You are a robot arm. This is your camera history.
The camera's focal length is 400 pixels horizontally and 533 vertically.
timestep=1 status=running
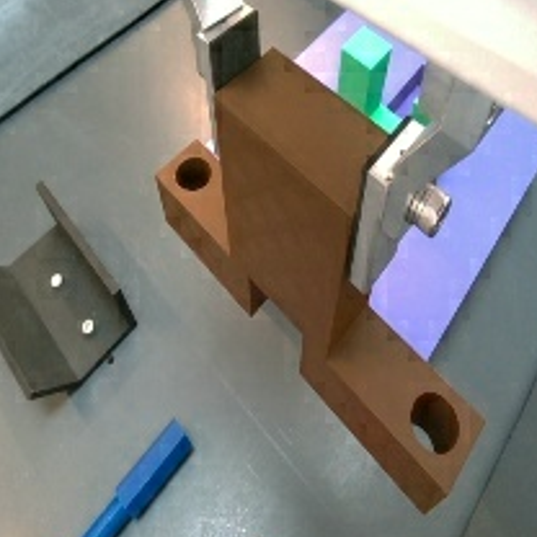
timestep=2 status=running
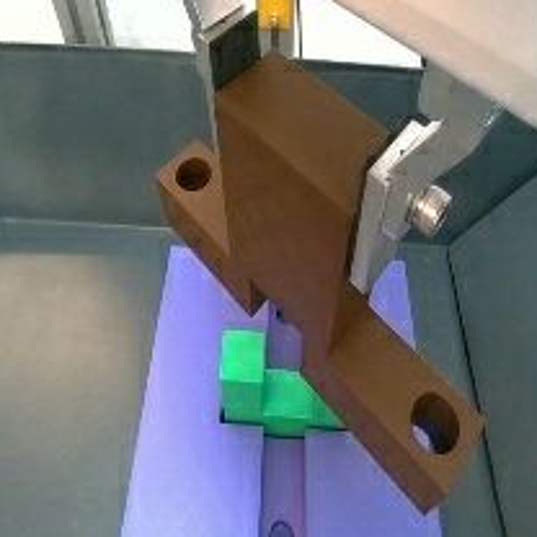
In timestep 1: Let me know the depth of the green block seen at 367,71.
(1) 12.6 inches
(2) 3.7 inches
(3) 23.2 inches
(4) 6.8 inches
1
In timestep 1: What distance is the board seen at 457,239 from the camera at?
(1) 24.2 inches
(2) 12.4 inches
2
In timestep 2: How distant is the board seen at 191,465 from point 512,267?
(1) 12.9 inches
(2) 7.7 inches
1
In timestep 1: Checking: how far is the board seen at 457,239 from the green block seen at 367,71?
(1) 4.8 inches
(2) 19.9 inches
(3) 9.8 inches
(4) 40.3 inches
1
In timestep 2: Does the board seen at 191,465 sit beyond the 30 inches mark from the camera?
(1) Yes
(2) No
2
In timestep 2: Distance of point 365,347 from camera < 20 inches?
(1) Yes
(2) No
1
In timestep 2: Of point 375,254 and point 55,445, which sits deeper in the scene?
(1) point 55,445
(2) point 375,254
1
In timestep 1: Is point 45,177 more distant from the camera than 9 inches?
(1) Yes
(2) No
1
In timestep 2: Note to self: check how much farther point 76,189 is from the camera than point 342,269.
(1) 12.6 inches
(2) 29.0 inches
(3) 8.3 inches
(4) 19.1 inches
1
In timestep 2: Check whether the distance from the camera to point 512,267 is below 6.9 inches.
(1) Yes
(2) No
2
